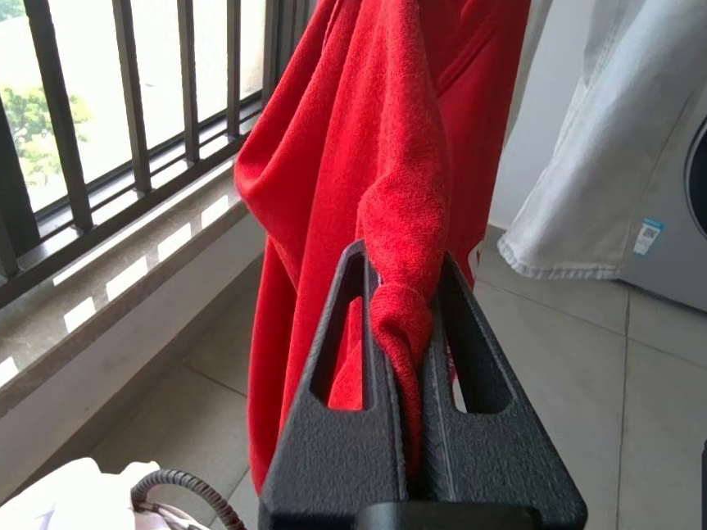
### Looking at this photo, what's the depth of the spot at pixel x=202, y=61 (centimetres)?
101.0 centimeters.

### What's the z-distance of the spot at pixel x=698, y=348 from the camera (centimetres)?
126.5 centimeters.

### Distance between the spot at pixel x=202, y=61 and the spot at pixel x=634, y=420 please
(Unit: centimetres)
110.7 centimeters.

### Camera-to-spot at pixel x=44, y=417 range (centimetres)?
72.0 centimeters.

